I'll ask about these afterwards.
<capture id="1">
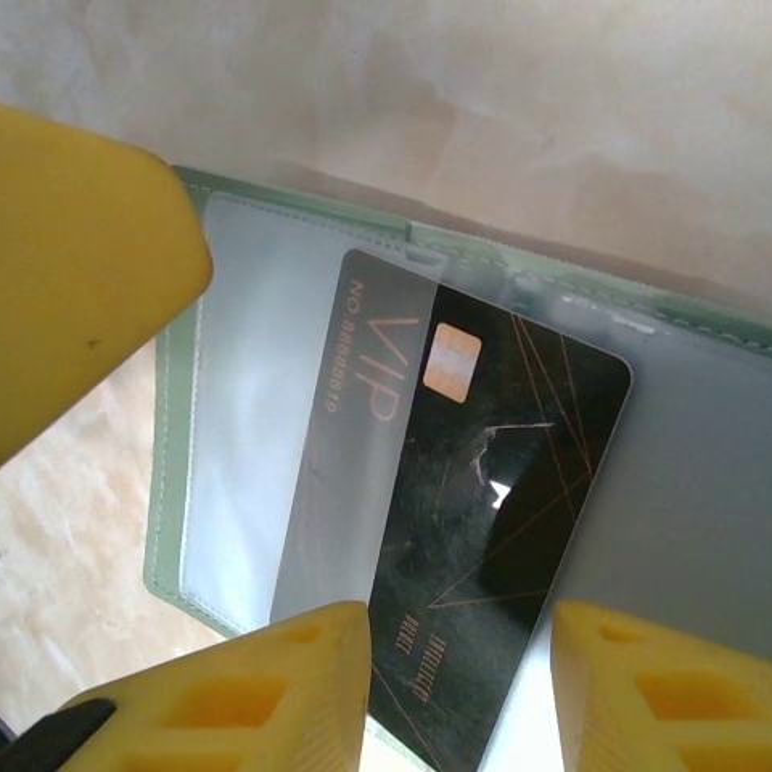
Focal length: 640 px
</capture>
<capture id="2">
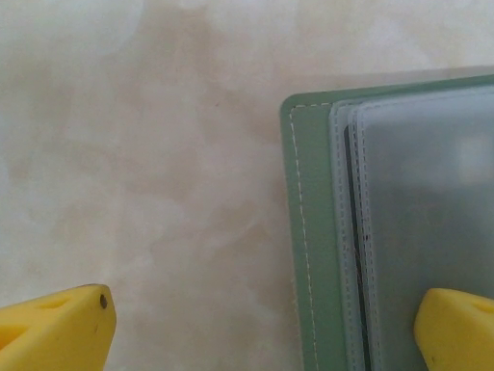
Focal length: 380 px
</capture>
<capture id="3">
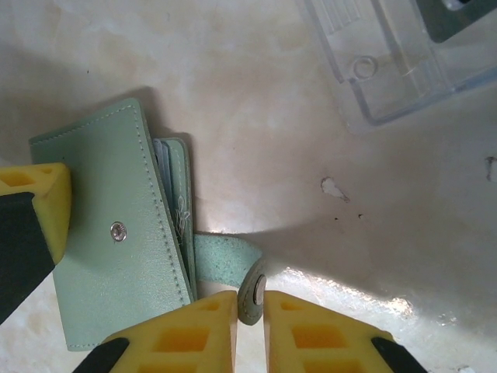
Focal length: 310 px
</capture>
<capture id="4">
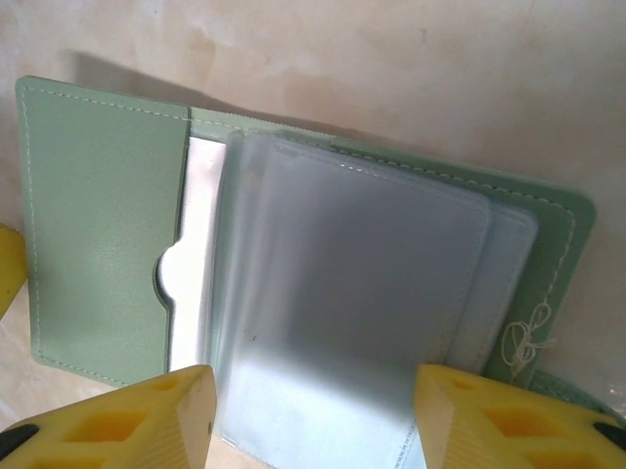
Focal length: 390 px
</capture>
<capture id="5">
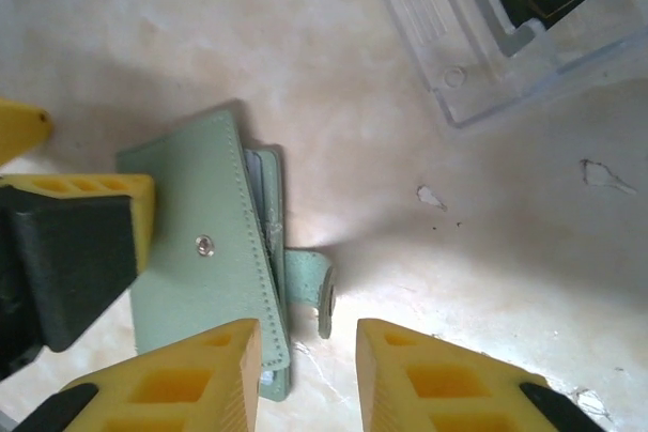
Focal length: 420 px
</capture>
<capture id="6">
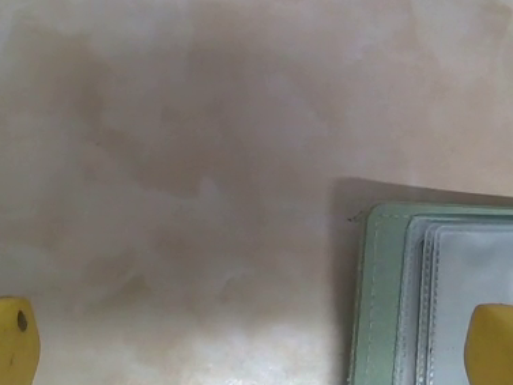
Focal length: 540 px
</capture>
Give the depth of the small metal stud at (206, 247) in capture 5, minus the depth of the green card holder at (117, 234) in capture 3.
4.3cm

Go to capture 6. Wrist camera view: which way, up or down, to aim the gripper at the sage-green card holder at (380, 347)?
down

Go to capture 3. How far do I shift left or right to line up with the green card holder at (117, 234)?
5.7cm left

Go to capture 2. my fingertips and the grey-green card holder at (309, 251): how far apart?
1.7cm

